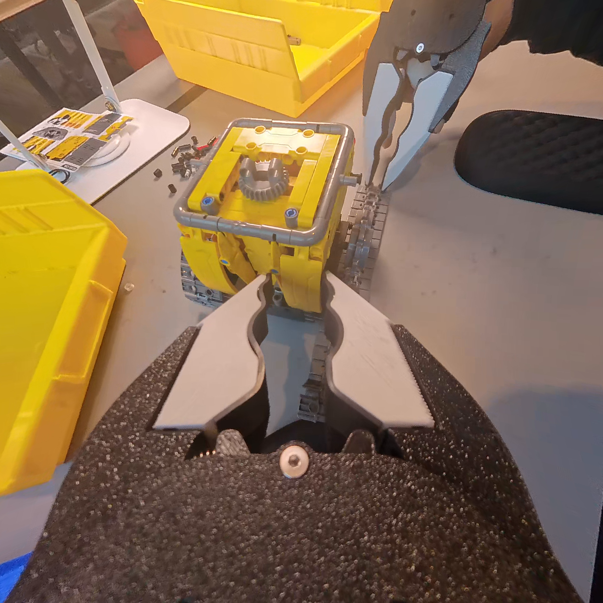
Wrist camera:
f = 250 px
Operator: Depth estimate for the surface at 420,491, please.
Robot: The surface at 420,491 sits about 4.8 cm away.
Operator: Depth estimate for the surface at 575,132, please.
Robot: The surface at 575,132 sits about 26.9 cm away.
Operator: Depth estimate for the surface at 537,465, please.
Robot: The surface at 537,465 sits about 16.7 cm away.
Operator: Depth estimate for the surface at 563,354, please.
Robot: The surface at 563,354 sits about 19.5 cm away.
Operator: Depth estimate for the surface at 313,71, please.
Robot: The surface at 313,71 sits about 31.8 cm away.
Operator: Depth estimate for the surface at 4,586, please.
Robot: The surface at 4,586 sits about 12.4 cm away.
